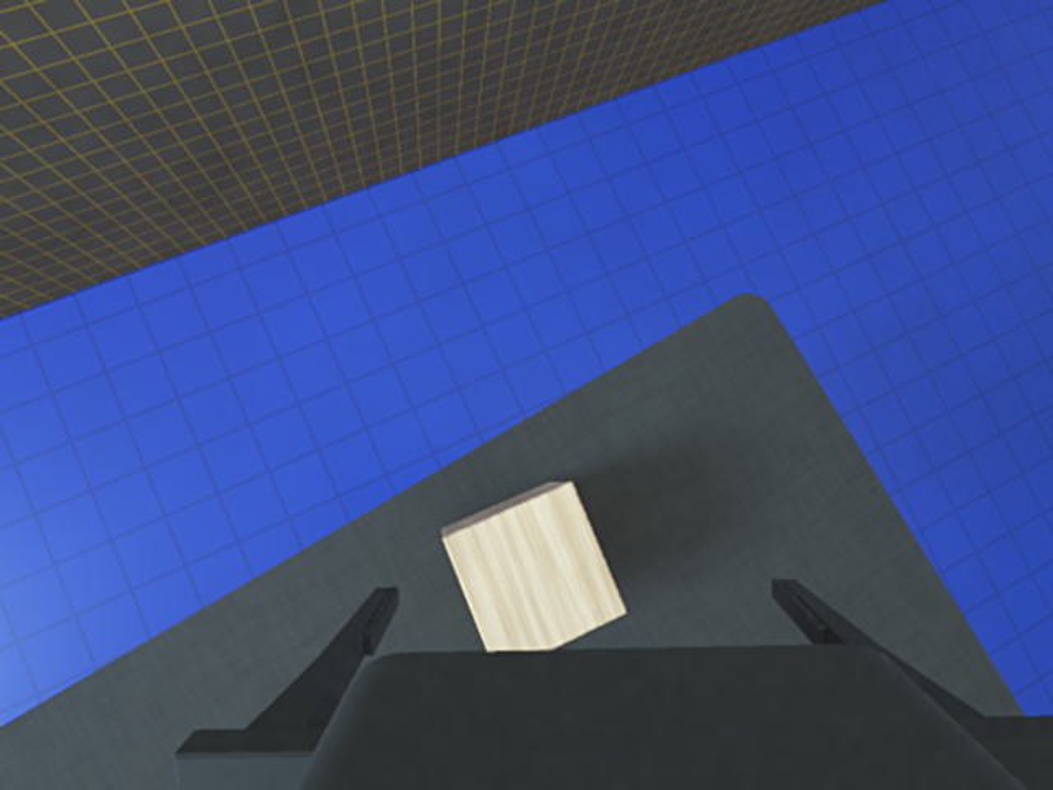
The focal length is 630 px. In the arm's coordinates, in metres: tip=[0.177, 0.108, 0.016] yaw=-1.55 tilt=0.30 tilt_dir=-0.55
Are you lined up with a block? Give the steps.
Block: at (533, 570)
Going straight down, the gripper lands at: (546, 564)
Gap right in the picture ≈ -0.004 m
Gap up in the picture ≈ -0.002 m
Picture right, in the arm's axes = (cos(yaw), sin(yaw)) = (cos(-1.55), sin(-1.55)) = (0.021, -1.000)
Picture up, in the arm's axes = (-sin(yaw), cos(yaw)) = (1.000, 0.021)
Move = gap right × picture right + gap up × picture up = -0.004 × (0.021, -1.000) + (-0.002) × (1.000, 0.021) = (-0.002, 0.004) m
Goal = tip + move = (0.177, 0.108) + (-0.002, 0.004) = (0.175, 0.112) m
Length of the move = √((-0.002)² + 0.004²) = 0.004 m
Lined up (within 0.02 m)? 0.004 < 0.02, so yes
